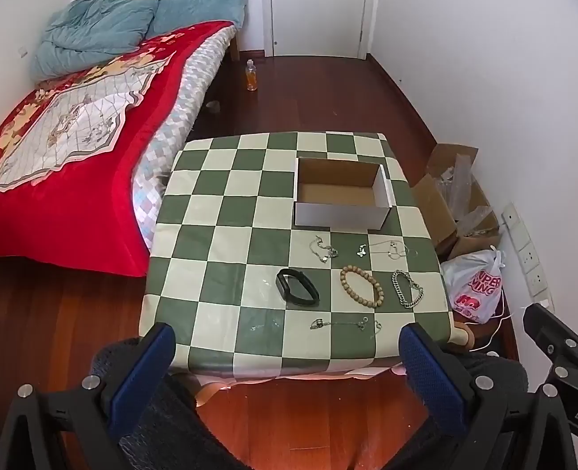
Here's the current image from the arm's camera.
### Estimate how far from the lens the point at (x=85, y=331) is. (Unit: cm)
78.6

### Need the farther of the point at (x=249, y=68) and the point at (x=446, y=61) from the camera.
point at (x=249, y=68)

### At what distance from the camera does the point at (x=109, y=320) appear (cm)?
82.2

